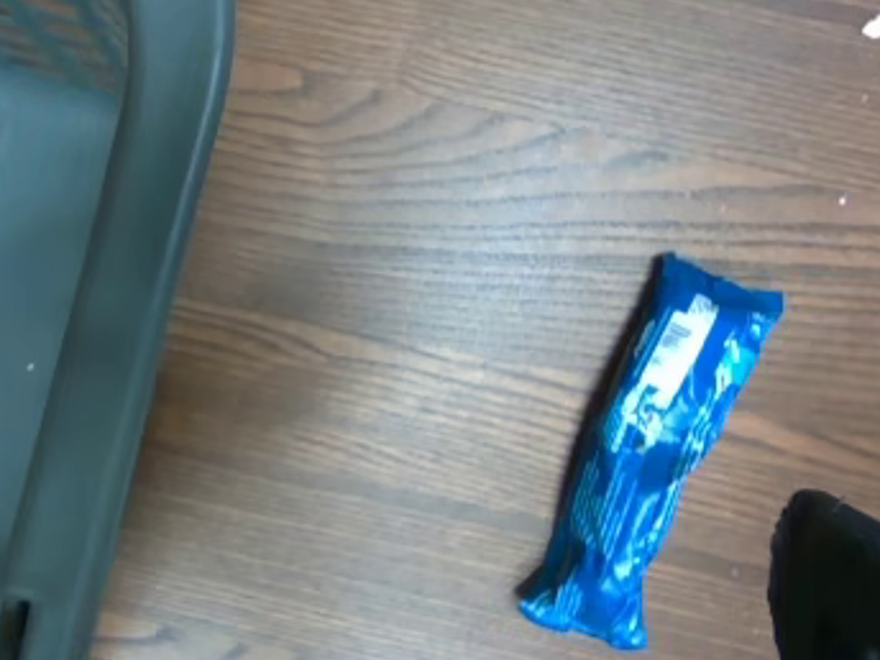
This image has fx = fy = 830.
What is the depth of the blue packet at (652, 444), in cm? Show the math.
True size ≈ 18.1 cm
Edges: (576, 631), (721, 279)
Apparent size = √((721 − 576)² + (631 − 279)²) = 381 px
Distance from the camera = focal length × true size / apparent size = 830 × 18.1 / 381 = 39.4 cm
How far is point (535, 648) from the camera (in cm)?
41.3
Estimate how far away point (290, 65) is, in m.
0.417
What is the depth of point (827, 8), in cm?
41.5
